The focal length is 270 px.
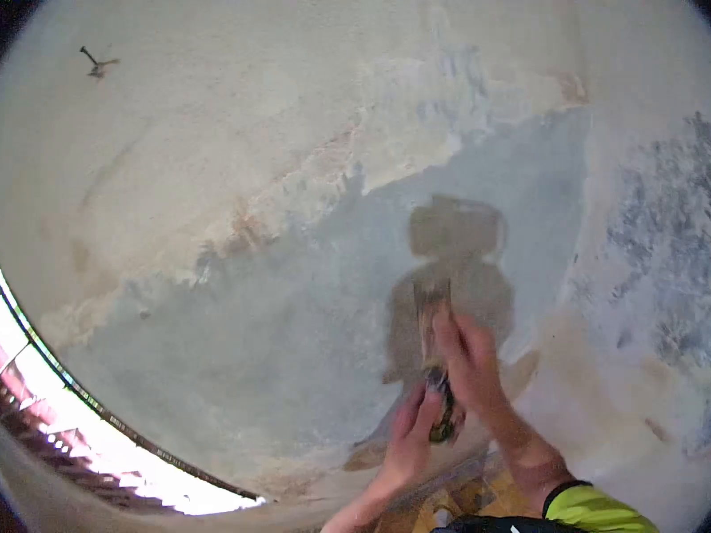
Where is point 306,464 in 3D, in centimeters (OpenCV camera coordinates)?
(-11.7, 44.5, 48.8)

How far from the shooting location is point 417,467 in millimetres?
232

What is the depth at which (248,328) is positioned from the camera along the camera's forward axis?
276 mm

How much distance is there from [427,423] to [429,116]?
31.7cm

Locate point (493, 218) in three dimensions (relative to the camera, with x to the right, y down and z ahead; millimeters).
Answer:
(192, -68, 343)

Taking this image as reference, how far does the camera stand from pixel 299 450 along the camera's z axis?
44.0cm

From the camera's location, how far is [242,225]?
225mm

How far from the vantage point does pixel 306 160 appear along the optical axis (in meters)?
0.223

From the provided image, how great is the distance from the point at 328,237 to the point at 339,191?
47 millimetres

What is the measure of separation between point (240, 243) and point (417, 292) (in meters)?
0.179

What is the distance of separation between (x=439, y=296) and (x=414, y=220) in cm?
8.7

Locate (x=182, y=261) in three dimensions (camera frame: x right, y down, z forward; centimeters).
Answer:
(-16.3, -0.5, 22.0)

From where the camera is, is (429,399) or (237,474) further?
(237,474)

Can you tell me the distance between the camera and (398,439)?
9.75 inches

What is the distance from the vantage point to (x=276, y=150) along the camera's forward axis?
20.7 centimetres

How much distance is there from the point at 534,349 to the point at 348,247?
25.50 inches

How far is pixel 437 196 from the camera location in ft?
0.941

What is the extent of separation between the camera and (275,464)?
45.1 cm

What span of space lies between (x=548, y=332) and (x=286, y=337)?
0.674 metres

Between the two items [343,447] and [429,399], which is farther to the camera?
[343,447]
